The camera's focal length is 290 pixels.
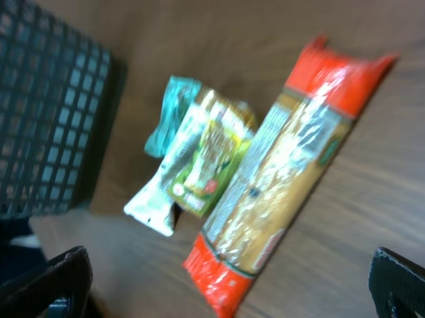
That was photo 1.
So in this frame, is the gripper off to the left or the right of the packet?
Left.

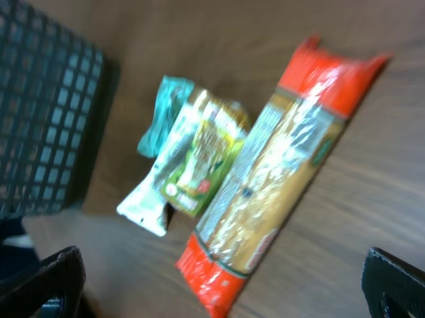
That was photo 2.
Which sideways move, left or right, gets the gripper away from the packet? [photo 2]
Left.

